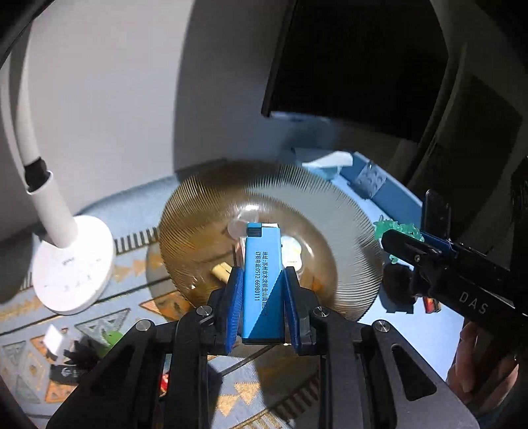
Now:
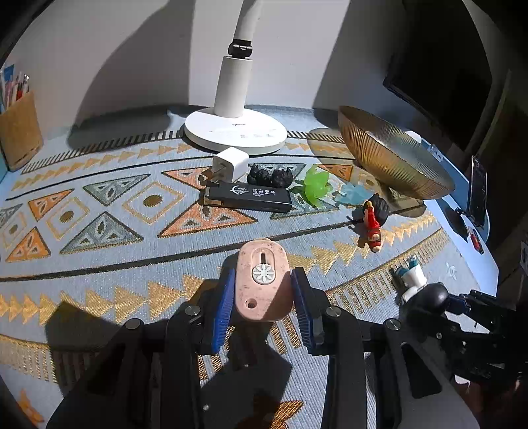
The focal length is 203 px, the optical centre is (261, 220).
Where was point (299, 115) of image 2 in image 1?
[156, 190]
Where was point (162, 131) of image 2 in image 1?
[25, 275]
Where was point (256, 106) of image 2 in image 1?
[101, 202]
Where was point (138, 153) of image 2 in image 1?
[16, 312]
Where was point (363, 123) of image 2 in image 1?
[240, 181]
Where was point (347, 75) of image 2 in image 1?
[214, 109]
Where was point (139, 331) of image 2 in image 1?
on the gripper
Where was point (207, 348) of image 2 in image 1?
on the gripper
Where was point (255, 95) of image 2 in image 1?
[96, 188]
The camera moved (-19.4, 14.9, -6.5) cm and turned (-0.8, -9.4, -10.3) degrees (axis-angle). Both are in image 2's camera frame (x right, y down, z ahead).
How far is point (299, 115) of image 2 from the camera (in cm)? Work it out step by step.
Same point in image 1: (156, 190)
Lens distortion: too large to triangulate
Depth by eye ≈ 39.6 cm
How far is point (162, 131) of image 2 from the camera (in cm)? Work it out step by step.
Same point in image 1: (25, 275)
Lens distortion: too large to triangulate
Depth by eye ≈ 25.4 cm
